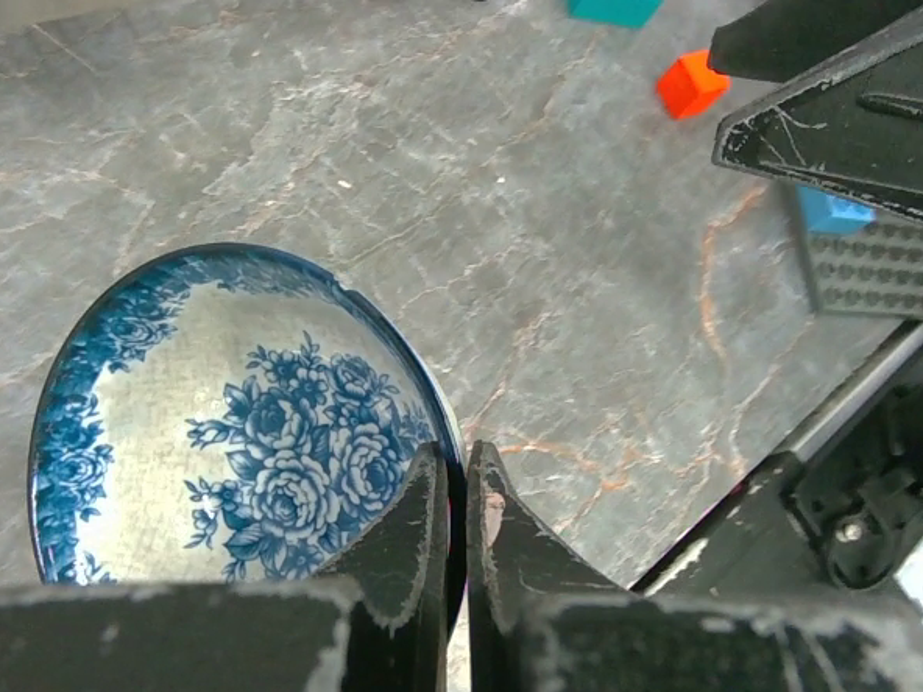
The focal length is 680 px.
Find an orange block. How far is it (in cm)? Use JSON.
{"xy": [689, 86], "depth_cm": 37.8}
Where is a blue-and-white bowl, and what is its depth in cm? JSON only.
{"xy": [240, 409], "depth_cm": 18.9}
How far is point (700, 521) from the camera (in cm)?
33.1
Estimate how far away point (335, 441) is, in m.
0.184
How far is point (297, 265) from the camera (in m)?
0.150
